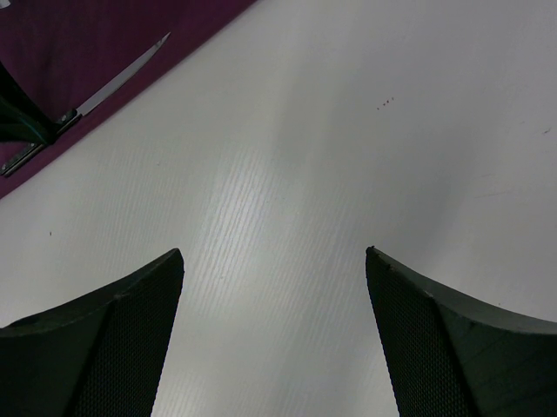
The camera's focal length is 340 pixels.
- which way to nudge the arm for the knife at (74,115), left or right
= left
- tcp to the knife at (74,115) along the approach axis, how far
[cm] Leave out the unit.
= 20.5
